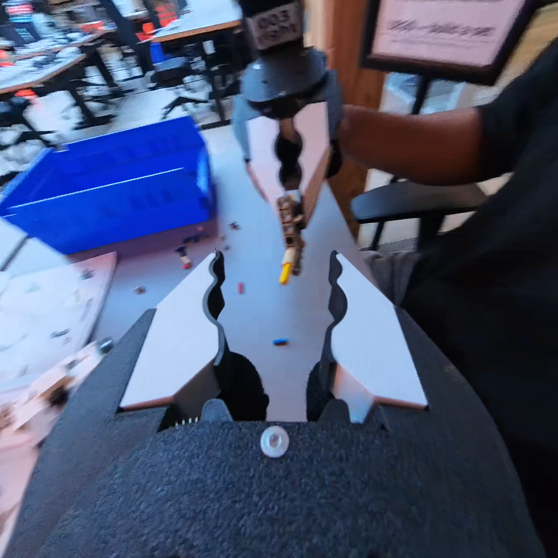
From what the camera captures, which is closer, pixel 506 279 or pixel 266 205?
pixel 506 279

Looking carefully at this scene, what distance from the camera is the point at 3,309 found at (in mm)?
346

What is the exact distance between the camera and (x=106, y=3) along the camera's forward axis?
213.4cm

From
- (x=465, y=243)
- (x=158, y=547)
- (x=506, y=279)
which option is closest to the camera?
(x=158, y=547)

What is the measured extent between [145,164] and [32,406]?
467 millimetres

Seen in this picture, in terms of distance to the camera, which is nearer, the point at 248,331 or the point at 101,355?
the point at 101,355

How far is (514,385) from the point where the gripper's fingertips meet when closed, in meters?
0.261

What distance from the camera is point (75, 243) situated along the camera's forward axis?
395mm

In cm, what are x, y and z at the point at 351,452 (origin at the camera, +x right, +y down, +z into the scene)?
(1.5, 3.6, 4.8)

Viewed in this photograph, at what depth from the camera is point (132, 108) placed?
10.985ft

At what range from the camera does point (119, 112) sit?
10.905 ft

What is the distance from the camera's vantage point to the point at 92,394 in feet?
0.204

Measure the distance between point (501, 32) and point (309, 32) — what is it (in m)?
0.495

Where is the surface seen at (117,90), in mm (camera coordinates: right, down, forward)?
(-2476, -2892, 3598)

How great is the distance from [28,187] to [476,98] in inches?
104.50

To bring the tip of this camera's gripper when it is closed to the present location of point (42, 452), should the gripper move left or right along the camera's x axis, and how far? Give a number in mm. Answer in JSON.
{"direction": "left", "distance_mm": 52}

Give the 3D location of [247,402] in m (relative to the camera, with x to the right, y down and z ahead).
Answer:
(-0.031, 0.121, 0.230)

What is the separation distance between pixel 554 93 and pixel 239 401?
0.451 m

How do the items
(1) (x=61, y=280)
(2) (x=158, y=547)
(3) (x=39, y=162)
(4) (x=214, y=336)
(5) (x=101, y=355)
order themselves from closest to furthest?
(2) (x=158, y=547)
(4) (x=214, y=336)
(5) (x=101, y=355)
(1) (x=61, y=280)
(3) (x=39, y=162)

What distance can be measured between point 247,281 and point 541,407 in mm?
318

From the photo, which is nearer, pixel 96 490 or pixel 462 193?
pixel 96 490

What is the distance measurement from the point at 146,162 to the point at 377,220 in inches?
19.12

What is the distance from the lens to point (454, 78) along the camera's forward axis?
15.83 inches

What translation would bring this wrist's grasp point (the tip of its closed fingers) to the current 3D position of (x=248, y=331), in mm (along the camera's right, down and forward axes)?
(-36, 77, 125)

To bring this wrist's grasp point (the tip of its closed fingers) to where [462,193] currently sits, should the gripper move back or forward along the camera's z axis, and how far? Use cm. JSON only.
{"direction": "forward", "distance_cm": 28.5}

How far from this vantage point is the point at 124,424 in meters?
0.056

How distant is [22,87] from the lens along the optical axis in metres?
2.068
